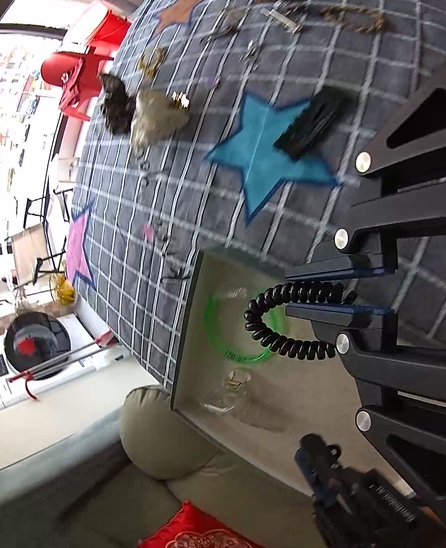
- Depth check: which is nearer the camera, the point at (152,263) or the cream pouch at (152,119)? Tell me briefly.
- That's the cream pouch at (152,119).
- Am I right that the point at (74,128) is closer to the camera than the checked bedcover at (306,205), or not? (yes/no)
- No.
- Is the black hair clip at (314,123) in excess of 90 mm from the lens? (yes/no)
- Yes.
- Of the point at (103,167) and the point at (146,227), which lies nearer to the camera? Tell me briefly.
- That would be the point at (146,227).
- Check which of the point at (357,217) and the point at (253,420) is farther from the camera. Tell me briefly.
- The point at (253,420) is the farther one.
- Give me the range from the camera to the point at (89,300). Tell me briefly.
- Roughly 439 mm.
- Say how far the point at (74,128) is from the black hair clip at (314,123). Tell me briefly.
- 1976 mm
